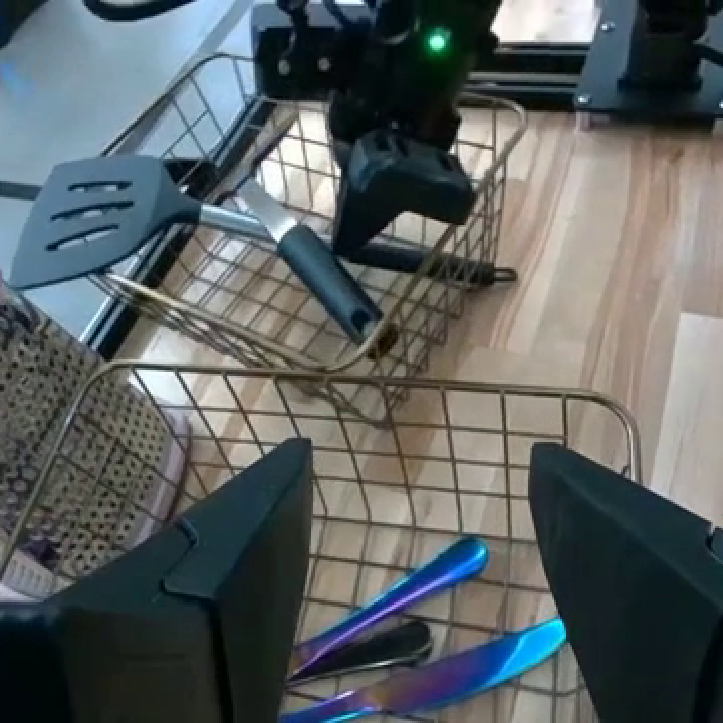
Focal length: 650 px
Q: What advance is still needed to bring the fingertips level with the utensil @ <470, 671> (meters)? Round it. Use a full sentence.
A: The forward offset of the utensil @ <470, 671> from the gripper's fingertips along the gripper's pointing direction is 0.17 meters.
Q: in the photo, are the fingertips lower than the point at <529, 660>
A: No.
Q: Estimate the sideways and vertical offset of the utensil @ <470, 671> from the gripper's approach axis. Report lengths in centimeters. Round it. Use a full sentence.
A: Aligning the claw with the utensil @ <470, 671> in the gripper frame takes 5 centimeters to the right and 22 centimeters down.
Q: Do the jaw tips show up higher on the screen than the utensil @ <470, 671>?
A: Yes.
